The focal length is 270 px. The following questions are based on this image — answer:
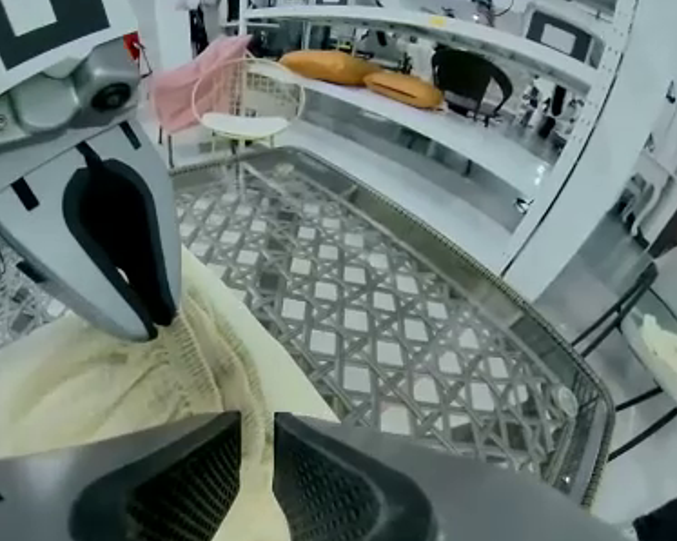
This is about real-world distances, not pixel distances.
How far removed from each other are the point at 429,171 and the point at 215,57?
161.7cm

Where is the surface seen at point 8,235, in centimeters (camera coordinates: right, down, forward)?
(-11.4, -1.5, 5.2)

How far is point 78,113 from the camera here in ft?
0.230

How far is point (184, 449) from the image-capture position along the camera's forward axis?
0.202 feet

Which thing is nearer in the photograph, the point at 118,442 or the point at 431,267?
the point at 118,442

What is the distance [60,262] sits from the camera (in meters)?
0.072

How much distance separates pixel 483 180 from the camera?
5.600 ft

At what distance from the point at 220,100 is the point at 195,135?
64.9 centimetres

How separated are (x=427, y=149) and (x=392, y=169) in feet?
1.075

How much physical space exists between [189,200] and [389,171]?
157.0 centimetres

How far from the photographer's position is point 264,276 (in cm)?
27.4

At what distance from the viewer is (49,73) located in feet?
0.170

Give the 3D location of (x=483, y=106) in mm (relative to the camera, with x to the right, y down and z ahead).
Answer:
(950, -995, 1581)

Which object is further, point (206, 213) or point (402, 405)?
point (206, 213)

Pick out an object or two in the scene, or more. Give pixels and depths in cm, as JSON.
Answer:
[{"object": "pants", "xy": [84, 380], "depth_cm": 12.0}]

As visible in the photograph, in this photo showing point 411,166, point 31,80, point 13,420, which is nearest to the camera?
point 31,80

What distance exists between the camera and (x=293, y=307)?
25.6 centimetres

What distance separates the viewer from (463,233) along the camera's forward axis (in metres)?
1.406
